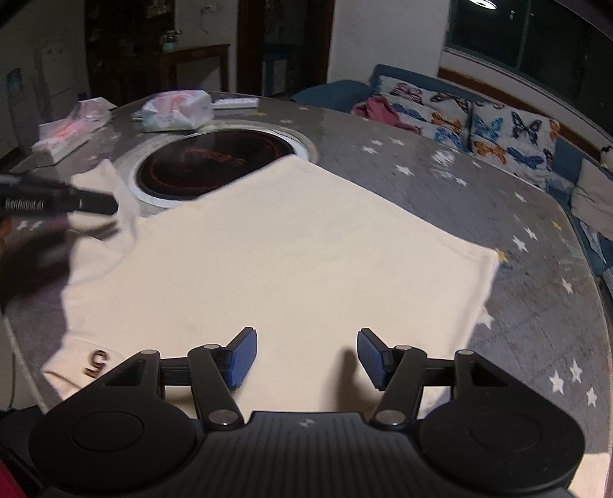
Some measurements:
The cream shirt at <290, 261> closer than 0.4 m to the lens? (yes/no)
yes

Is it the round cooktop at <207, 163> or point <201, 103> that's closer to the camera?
round cooktop at <207, 163>

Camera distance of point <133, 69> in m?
1.599

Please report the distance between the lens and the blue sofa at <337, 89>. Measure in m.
1.291

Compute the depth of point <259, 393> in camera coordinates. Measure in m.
0.146

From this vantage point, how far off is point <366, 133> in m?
0.477

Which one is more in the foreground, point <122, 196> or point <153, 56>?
point <122, 196>

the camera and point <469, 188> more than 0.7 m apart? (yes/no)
no

